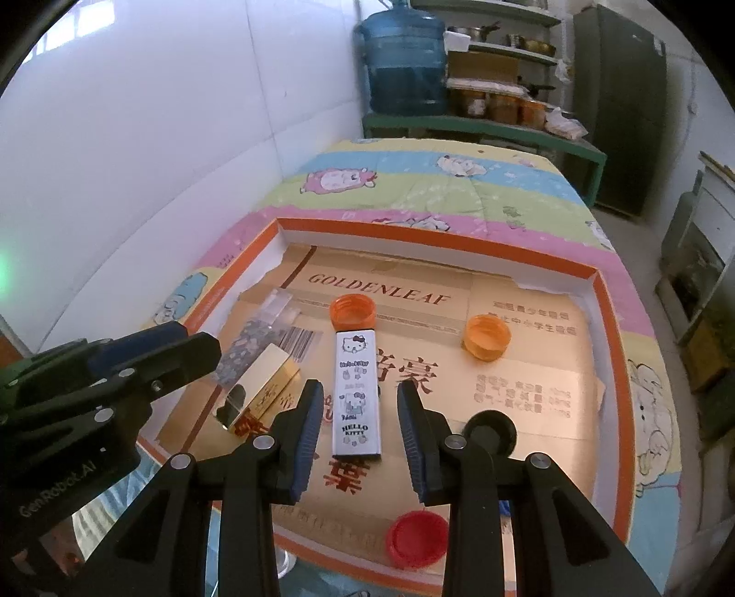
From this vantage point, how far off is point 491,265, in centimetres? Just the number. 21.4
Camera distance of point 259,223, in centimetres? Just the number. 32.3
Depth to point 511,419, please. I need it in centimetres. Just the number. 13.8
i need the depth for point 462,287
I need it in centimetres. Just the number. 21.3
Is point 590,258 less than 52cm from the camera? yes
